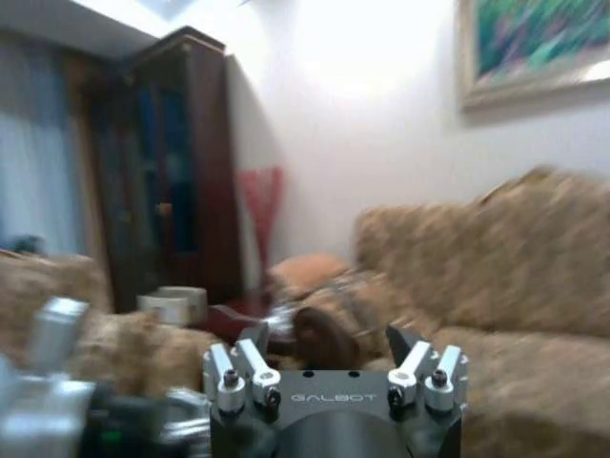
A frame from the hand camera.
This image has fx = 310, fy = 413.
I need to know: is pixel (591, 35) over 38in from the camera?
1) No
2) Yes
2) Yes
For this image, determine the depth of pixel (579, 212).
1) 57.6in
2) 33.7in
1) 57.6in
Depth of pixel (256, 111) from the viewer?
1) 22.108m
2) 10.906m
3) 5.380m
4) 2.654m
4) 2.654m
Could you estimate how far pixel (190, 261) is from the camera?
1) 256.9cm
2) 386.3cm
1) 256.9cm
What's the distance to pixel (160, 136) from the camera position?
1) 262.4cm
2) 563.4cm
1) 262.4cm
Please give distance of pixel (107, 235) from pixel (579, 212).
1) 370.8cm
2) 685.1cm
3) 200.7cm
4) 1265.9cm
1) 370.8cm
